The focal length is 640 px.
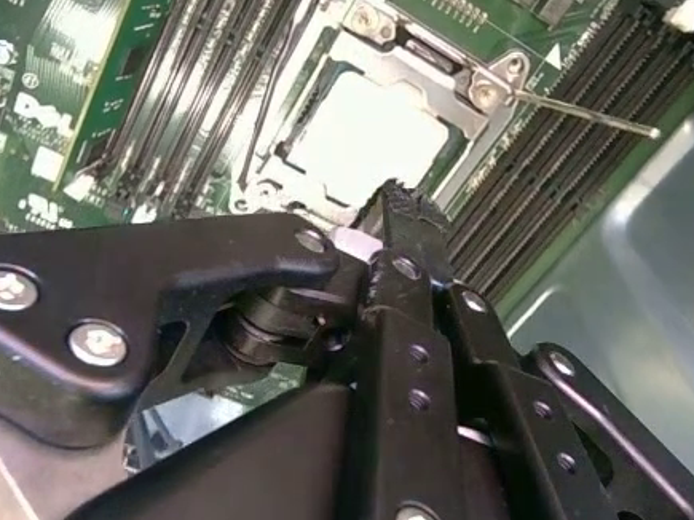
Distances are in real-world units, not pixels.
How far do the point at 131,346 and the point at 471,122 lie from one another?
166 mm

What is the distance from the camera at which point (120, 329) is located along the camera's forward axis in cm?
7.3

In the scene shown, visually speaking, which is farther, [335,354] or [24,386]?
[335,354]

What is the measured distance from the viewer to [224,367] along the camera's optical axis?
10.4 centimetres

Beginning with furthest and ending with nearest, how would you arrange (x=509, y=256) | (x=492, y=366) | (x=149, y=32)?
1. (x=509, y=256)
2. (x=149, y=32)
3. (x=492, y=366)

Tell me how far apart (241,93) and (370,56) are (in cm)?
4.5

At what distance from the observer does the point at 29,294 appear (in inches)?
2.79

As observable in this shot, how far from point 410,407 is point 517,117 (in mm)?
163

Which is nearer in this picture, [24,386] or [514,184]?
[24,386]

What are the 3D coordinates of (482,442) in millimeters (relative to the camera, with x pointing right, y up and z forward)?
(20, -27, 92)

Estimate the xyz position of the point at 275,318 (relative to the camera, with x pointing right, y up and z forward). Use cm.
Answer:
(-1.2, -1.0, 10.8)

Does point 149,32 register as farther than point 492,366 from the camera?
Yes

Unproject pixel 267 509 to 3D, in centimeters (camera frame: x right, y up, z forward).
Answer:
(-0.8, -2.6, 6.5)

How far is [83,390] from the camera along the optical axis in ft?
0.212

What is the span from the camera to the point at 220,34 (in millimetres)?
203

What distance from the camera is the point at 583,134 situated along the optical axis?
221mm

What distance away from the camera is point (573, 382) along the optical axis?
0.372ft

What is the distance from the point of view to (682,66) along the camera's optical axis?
20.5 cm

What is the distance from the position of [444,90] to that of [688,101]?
85 millimetres

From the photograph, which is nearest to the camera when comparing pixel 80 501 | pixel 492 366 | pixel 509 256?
pixel 80 501

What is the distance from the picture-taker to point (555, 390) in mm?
101

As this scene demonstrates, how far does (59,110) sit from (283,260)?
15.4 cm

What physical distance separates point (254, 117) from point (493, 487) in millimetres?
164
